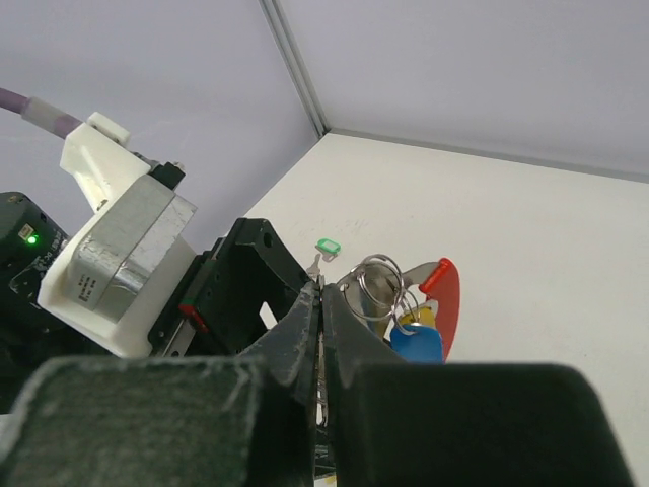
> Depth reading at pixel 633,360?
424 millimetres
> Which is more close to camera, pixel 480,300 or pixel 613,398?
pixel 613,398
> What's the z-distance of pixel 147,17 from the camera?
656 millimetres
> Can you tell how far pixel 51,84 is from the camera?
590 millimetres
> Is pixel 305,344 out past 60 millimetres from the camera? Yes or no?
yes
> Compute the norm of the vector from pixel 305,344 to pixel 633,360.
487 millimetres
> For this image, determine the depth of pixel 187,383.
33 millimetres
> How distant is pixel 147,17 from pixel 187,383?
792 millimetres
